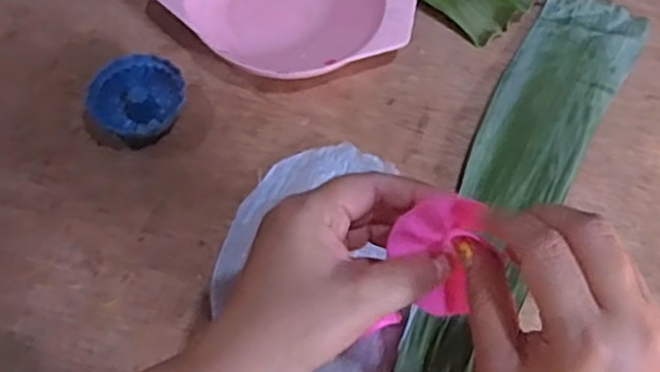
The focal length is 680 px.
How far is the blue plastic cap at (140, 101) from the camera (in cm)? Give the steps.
Endpoints: (84, 101), (184, 101)
Physical span ≈ 6.9 cm
Span in the image = 184 − 84 = 100 px
Distance = focal length × physical span ÷ span in the image = 680 × 6.9 ÷ 100 = 46.9 cm
